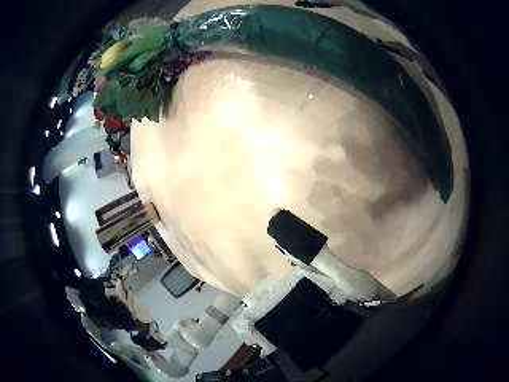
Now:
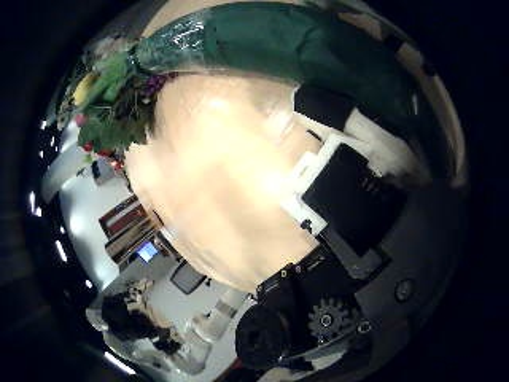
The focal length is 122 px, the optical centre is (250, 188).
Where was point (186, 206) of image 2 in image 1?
[188, 191]
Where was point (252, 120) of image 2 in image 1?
[269, 93]
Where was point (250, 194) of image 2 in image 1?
[260, 168]
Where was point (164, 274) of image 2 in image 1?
[155, 274]
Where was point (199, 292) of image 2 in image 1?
[189, 296]
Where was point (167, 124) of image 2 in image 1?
[182, 106]
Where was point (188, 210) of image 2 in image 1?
[189, 196]
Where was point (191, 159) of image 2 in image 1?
[202, 136]
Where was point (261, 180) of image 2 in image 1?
[273, 151]
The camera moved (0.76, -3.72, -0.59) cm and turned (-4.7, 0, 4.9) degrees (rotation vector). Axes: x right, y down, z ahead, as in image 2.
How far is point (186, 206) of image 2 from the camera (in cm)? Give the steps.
In image 1: (188, 191)
Lens distortion: small
Corrected for the turn = (188, 191) rotated by (4.7, 0, -4.9) degrees = (188, 186)
Disparity in y = 186 - 206 = -20 px
Pixels from centre = 186 - 188 = -2 px
Depth = (focal length × move down - pixels from centre × move ahead) / disparity = (122 × (-3.72) - (-2) × (-0.59)) / (-20) = (-453.84 - 1.18) / (-20) = -455.02 / (-20) = 22.8 cm
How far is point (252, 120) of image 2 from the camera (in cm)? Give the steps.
In image 1: (269, 93)
Lens distortion: too large to triangulate
Depth ≈ 8.7 cm
